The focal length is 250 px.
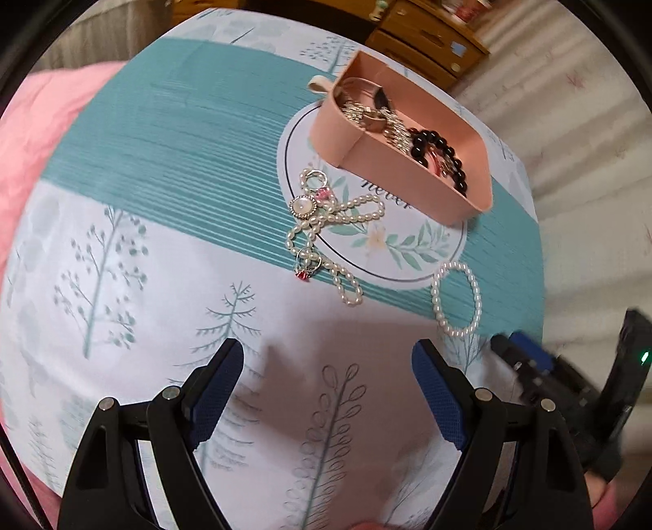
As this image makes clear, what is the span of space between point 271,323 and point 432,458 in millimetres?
201

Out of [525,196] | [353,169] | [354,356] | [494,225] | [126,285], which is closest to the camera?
[126,285]

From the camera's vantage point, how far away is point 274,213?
168mm

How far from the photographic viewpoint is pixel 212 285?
147 millimetres

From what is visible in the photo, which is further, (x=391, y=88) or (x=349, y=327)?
(x=391, y=88)

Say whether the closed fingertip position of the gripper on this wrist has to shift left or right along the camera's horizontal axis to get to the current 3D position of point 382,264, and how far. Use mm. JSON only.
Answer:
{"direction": "right", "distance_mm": 45}

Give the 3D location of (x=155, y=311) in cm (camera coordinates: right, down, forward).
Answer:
(-10.6, 2.2, 13.1)

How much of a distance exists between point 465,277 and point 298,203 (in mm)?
174

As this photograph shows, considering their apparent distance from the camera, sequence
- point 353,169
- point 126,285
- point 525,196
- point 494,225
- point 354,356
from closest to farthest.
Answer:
1. point 126,285
2. point 354,356
3. point 353,169
4. point 494,225
5. point 525,196

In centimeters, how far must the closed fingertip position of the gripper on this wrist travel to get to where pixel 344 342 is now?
4.3

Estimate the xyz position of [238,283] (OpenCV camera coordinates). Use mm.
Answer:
(-54, 4, 153)

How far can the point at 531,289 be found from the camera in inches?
10.93

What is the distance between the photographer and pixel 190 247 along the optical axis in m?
0.145

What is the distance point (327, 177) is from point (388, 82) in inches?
5.66

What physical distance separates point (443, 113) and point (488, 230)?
14.7 cm

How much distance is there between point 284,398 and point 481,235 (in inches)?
10.25

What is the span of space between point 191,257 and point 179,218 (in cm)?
2.9

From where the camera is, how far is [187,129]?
0.506 feet

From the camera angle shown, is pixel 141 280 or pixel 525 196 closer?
pixel 141 280

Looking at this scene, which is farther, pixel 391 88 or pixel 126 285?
pixel 391 88

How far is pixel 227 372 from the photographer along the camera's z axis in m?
0.093

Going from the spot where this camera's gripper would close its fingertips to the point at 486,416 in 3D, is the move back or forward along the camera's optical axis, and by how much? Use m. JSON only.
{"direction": "back", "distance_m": 0.073}

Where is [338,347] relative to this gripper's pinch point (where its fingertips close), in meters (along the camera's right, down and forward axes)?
(0.010, 0.014, 0.037)

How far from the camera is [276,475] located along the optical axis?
0.445 ft

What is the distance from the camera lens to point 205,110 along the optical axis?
0.162 meters

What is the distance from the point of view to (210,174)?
156 millimetres

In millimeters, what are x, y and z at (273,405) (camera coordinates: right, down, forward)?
(-33, 84, 146)
